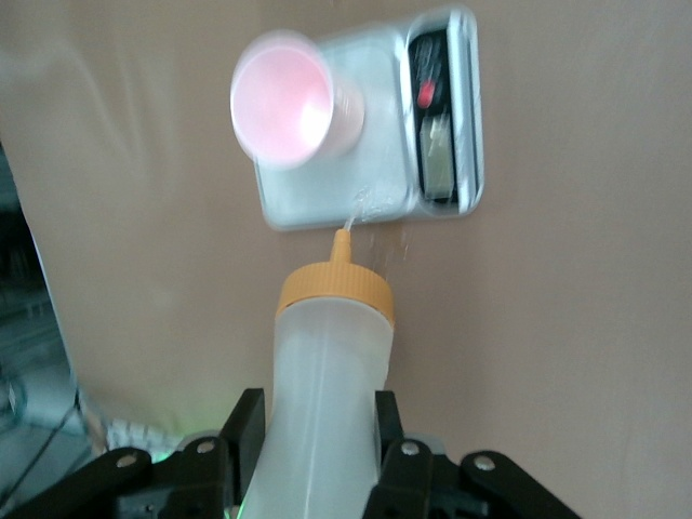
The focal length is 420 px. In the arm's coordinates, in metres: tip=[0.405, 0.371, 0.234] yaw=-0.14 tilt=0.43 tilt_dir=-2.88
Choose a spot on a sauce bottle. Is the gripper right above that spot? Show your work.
Sauce bottle: at (330, 369)
Going straight down, the gripper lands at: (321, 413)
Offset right in the image ≈ 0.004 m
Offset up in the image ≈ 0.018 m
Image right, in the arm's axes = (cos(yaw), sin(yaw)) = (cos(-0.14), sin(-0.14)) = (0.990, -0.140)
Image up, in the arm's axes = (-sin(yaw), cos(yaw)) = (0.140, 0.990)
Move = offset right * image right + offset up * image up = 0.004 * (0.990, -0.140) + 0.018 * (0.140, 0.990) = (0.006, 0.017) m
Target = tip + move = (0.405, 0.371) + (0.006, 0.017) = (0.411, 0.388) m
Length of the move = sqrt(0.006^2 + 0.017^2) = 0.018 m
Lined up (within 0.02 m)? 0.018 < 0.02, so yes
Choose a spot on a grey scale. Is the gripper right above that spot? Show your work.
Grey scale: at (433, 129)
Going straight down, the gripper lands at: (321, 413)
Offset right in the image ≈ -0.005 m, ignoring height (the point only appears right of the landing spot because of the viewpoint)
Offset up in the image ≈ 0.110 m
Image right, in the arm's axes = (cos(yaw), sin(yaw)) = (cos(-0.14), sin(-0.14)) = (0.990, -0.140)
Image up, in the arm's axes = (-sin(yaw), cos(yaw)) = (0.140, 0.990)
Move = offset right * image right + offset up * image up = -0.005 * (0.990, -0.140) + 0.110 * (0.140, 0.990) = (0.010, 0.110) m
Target = tip + move = (0.405, 0.371) + (0.010, 0.110) = (0.415, 0.481) m
Length of the move = sqrt(0.010^2 + 0.110^2) = 0.110 m
Lined up (within 0.02 m)? 0.110 >= 0.02, so no
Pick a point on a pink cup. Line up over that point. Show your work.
Pink cup: at (283, 96)
Going straight down, the gripper lands at: (321, 413)
Offset right in the image ≈ -0.093 m
Offset up in the image ≈ 0.132 m
Image right, in the arm's axes = (cos(yaw), sin(yaw)) = (cos(-0.14), sin(-0.14)) = (0.990, -0.140)
Image up, in the arm's axes = (-sin(yaw), cos(yaw)) = (0.140, 0.990)
Move = offset right * image right + offset up * image up = -0.093 * (0.990, -0.140) + 0.132 * (0.140, 0.990) = (-0.074, 0.144) m
Target = tip + move = (0.405, 0.371) + (-0.074, 0.144) = (0.331, 0.515) m
Length of the move = sqrt((-0.074)^2 + 0.144^2) = 0.162 m
Lined up before the move (within 0.02 m)? 0.162 >= 0.02, so no
